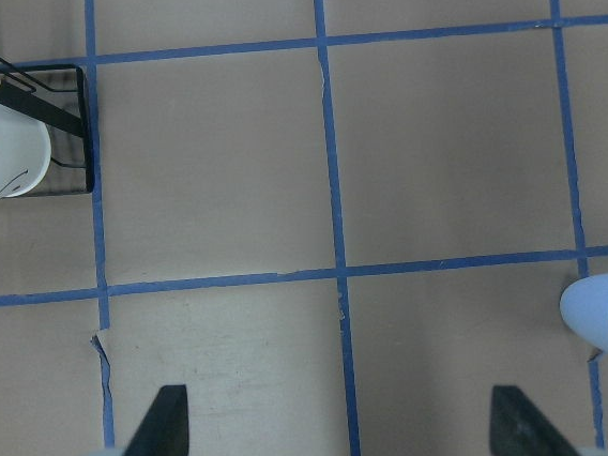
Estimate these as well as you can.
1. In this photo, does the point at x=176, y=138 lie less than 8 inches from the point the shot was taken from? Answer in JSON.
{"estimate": false}
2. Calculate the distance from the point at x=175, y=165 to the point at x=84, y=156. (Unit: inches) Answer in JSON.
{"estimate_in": 4}
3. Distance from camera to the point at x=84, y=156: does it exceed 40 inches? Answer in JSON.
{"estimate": false}
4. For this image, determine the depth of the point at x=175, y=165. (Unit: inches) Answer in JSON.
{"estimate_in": 20}
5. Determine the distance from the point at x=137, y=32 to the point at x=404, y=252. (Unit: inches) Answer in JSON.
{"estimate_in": 14}
